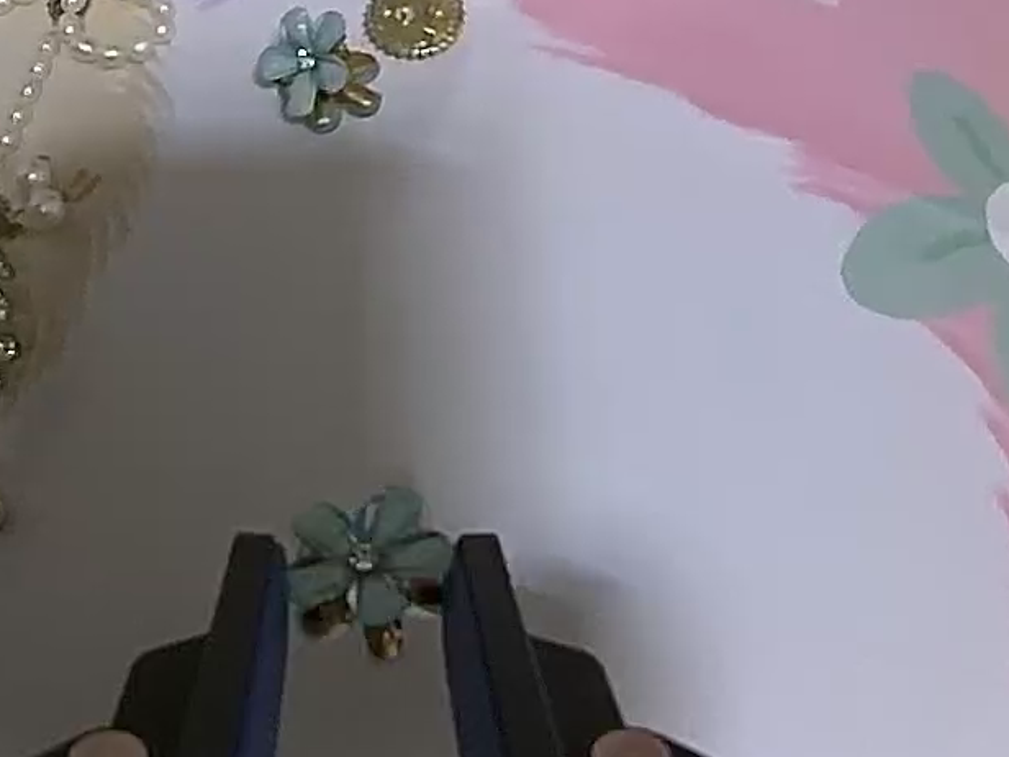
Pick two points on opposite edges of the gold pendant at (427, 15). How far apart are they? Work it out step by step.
True size ≈ 2.1 cm
Endpoints: (362, 23), (466, 11)
Size in the image = √((466 − 362)² + (23 − 11)²) = 105 px
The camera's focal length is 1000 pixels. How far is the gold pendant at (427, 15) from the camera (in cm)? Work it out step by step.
Distance from the camera = focal length × true size / size in the image = 1000 × 2.1 / 105 = 20.0 cm
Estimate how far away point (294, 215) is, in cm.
18.4
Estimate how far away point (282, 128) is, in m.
0.193
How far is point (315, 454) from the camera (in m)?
0.165
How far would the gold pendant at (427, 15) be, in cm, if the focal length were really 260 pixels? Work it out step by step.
Distance from the camera = focal length × true size / size in the image = 260 × 2.1 / 105 = 5.2 cm
